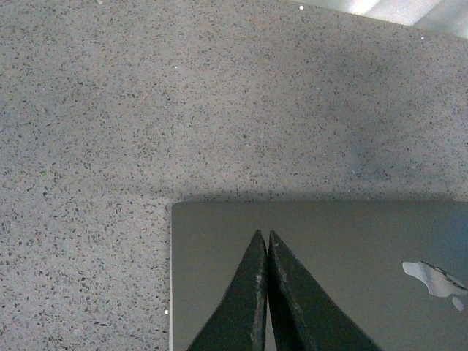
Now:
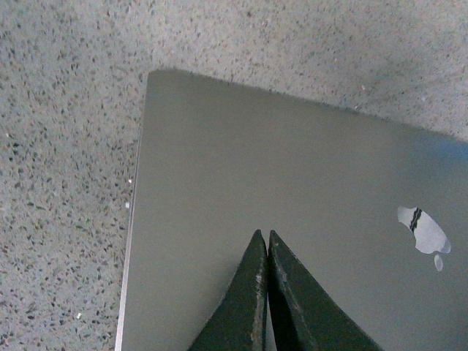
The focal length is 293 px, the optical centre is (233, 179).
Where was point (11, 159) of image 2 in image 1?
[80, 290]
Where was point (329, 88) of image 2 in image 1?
[322, 179]
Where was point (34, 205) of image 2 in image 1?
[98, 323]
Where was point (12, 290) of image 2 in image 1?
out of view
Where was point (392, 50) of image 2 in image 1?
[375, 131]
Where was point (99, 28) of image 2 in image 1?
[133, 177]
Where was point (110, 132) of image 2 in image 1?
[148, 256]
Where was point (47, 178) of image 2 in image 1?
[106, 300]
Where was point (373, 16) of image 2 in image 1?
[352, 108]
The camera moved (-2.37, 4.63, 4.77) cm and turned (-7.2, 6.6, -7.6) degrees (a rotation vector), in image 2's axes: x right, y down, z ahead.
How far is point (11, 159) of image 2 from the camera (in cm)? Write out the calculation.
In image 1: (80, 290)
Lens distortion: small
Without the rotation = (80, 290) rotated by (7.2, -6.6, 7.6) degrees = (29, 232)
Parallax in y = 232 - 159 = 73 px
Pixels from centre = 232 - 179 = 53 px
Depth = (focal length · move down - pixels from centre · move ahead) / parallax = (293 · 4.63 - 53 · 4.77) / 73 = (1356.59 - 252.81) / 73 = 1103.78 / 73 = 15.1 cm
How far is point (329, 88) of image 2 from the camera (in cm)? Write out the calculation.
In image 1: (322, 179)
Lens distortion: small
Without the rotation = (322, 179) rotated by (7.2, -6.6, 7.6) degrees = (288, 152)
Parallax in y = 152 - 88 = 64 px
Pixels from centre = 152 - 179 = -27 px
Depth = (focal length · move down - pixels from centre · move ahead) / parallax = (293 · 4.63 - (-27) · 4.77) / 64 = (1356.59 - (-128.79)) / 64 = 1485.38 / 64 = 23.2 cm
